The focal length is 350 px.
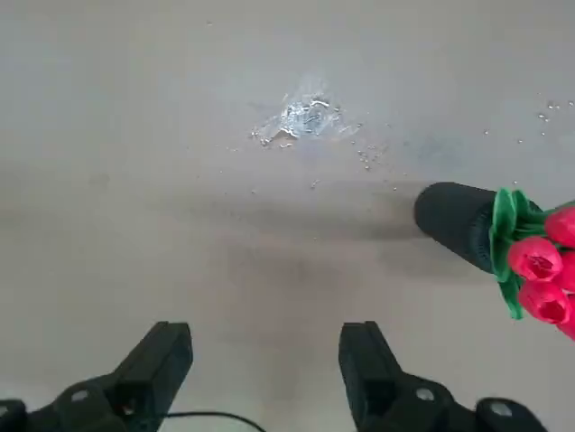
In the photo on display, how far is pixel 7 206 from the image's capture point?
588 mm

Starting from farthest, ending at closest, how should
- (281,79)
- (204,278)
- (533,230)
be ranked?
(204,278) → (281,79) → (533,230)

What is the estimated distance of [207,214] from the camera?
587 mm

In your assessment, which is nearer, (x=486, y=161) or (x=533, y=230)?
(x=533, y=230)

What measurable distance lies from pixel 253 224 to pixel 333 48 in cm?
30.6

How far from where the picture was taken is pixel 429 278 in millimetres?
601

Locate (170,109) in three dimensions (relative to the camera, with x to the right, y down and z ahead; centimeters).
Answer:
(-18.7, -16.9, 55.7)

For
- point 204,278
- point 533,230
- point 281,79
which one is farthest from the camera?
point 204,278

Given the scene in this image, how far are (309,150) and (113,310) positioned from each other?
0.443m

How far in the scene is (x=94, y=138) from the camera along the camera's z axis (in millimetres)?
566

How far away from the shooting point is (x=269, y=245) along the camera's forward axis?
0.594 meters

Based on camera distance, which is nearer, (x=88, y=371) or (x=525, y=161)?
(x=525, y=161)

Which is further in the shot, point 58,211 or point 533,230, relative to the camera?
point 58,211

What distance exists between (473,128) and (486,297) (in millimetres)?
293

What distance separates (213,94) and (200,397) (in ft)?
1.772

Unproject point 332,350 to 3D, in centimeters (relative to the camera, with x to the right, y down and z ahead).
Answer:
(8.2, 24.3, 62.7)

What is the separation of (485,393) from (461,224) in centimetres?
41.9

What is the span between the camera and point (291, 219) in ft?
1.923

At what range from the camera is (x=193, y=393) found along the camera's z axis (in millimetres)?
644

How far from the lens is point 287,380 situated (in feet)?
2.094

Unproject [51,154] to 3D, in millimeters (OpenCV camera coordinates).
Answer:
(-387, -101, 571)

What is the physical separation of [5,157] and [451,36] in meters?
0.738

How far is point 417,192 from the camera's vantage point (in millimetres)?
576
